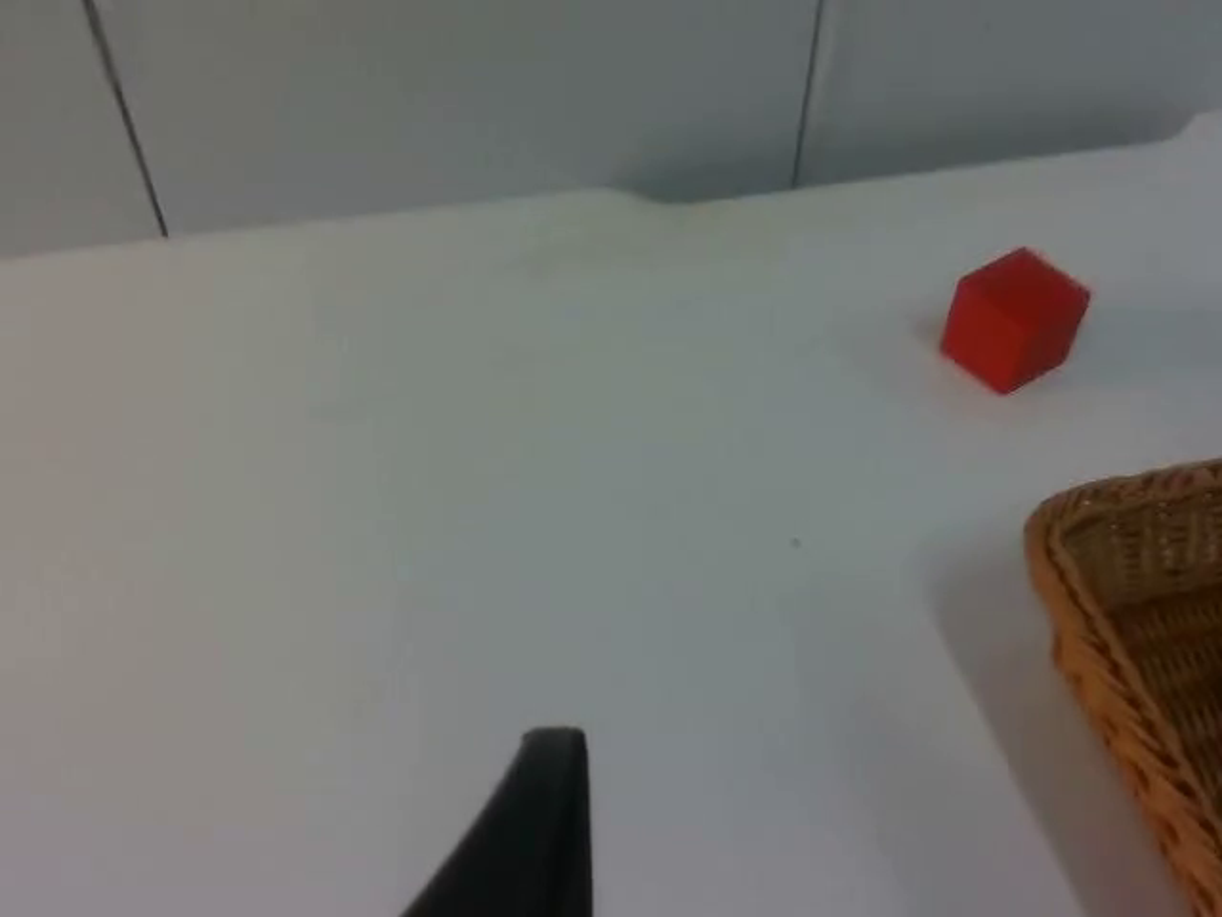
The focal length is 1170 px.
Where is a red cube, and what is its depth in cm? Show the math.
Pixel: (1016, 310)
Endpoints: (975, 375), (1050, 263)
Size in pixels = √((1050 - 975)² + (375 - 263)²) = 135 px
Real size ≈ 6.8 cm
Depth = focal length · real size / size in pixels = 1170 · 6.8 / 135 = 58.9 cm
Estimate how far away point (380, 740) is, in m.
0.480
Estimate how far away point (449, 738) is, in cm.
48.0
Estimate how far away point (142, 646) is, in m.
0.510
